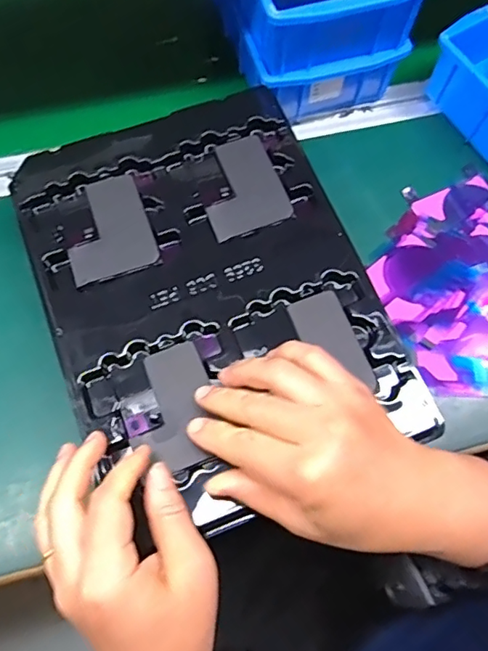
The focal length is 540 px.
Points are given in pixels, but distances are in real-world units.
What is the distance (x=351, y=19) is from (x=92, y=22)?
0.34 meters

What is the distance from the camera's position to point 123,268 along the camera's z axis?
0.37 m

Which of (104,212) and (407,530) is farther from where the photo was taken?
(104,212)

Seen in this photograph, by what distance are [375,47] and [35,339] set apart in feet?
1.18

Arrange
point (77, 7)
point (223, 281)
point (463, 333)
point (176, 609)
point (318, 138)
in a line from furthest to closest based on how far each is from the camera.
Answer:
point (77, 7), point (318, 138), point (463, 333), point (223, 281), point (176, 609)

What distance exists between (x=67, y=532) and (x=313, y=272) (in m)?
0.22

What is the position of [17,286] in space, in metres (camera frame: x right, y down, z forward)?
(-0.179, -0.031, 0.424)

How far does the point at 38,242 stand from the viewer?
1.220ft

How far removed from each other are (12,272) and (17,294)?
0.02m

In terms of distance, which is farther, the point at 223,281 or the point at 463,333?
the point at 463,333

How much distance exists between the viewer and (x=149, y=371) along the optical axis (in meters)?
0.35

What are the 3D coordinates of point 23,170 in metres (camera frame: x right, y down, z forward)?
(-0.161, -0.113, 0.390)

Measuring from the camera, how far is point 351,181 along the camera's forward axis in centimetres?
47.8

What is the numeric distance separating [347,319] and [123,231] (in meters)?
0.17

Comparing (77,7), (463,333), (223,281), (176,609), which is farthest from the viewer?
(77,7)

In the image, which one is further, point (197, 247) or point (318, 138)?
point (318, 138)

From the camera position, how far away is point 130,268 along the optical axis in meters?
0.37

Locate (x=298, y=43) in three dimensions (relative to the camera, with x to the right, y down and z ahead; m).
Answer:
(0.041, -0.214, 0.401)

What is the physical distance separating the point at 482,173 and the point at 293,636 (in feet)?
1.40

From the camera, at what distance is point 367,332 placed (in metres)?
0.36

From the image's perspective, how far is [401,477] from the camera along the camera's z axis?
0.907 ft

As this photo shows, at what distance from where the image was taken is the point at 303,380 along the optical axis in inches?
11.46

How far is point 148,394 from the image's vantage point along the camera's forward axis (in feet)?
1.13
